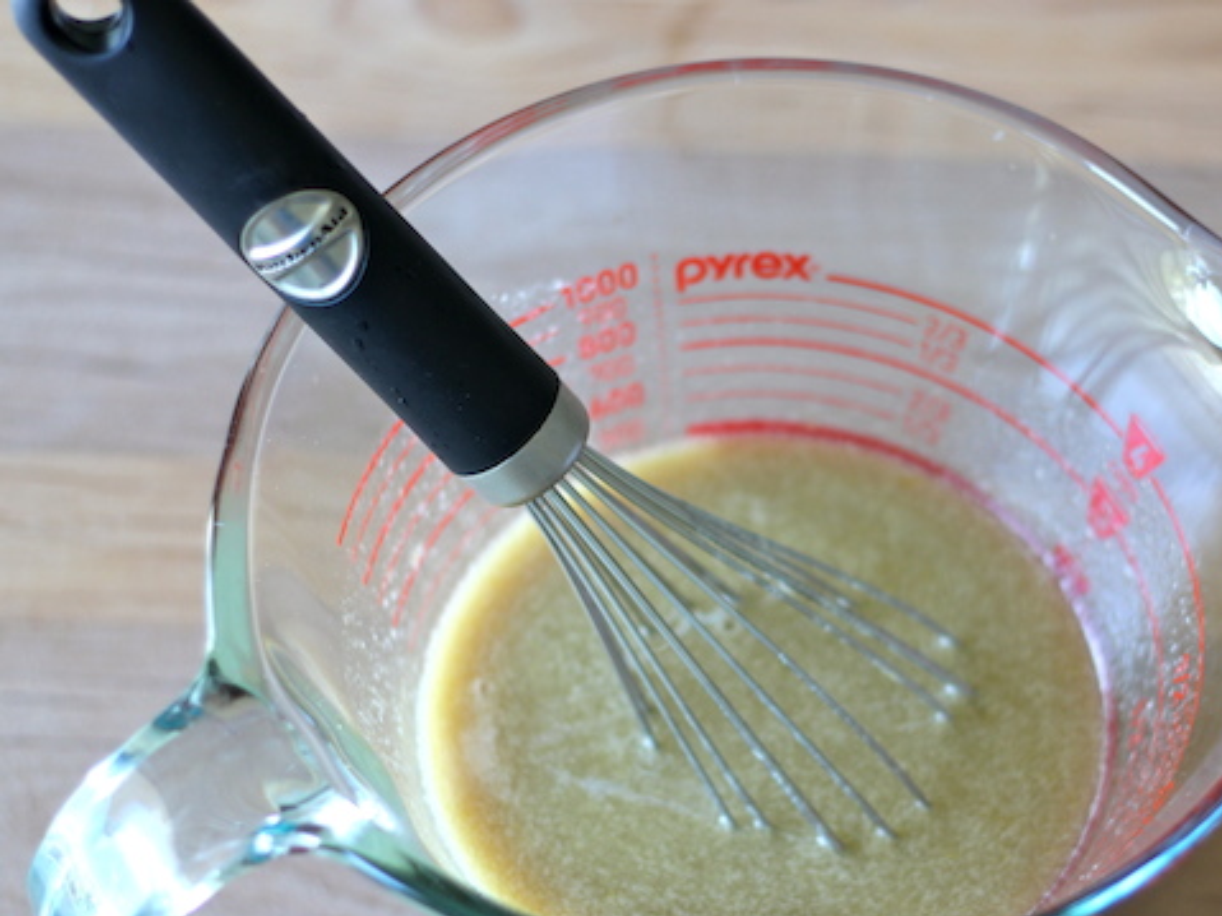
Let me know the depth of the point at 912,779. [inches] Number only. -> 15.5
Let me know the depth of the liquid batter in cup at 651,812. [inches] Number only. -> 15.4
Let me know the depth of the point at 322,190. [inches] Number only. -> 12.2
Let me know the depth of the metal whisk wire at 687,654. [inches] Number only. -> 14.8
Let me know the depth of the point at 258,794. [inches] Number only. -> 12.8
